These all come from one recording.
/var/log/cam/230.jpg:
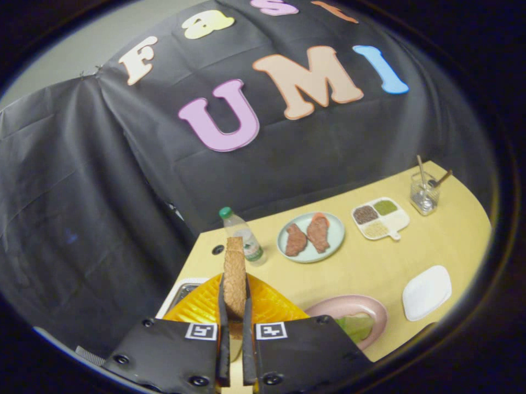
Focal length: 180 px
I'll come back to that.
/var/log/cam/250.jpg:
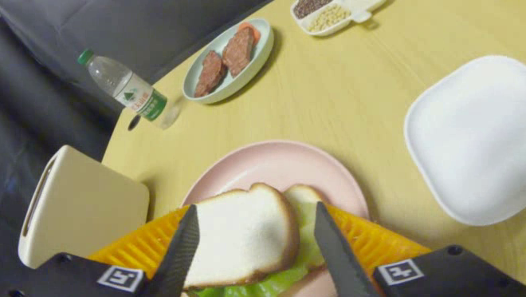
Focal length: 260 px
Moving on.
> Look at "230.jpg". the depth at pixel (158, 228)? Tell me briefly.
I'd estimate 741 mm.
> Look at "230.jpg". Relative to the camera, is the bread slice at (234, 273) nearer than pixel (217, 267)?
yes
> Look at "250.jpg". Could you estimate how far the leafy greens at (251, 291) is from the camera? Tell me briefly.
Maybe 185 mm.
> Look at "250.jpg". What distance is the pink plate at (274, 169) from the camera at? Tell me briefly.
The depth is 273 mm.
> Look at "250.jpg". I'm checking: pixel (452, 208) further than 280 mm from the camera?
no
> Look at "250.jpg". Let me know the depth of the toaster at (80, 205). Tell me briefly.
Around 267 mm.
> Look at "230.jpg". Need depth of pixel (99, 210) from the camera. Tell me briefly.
Close to 509 mm.
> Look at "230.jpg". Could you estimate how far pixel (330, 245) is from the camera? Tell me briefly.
Close to 468 mm.
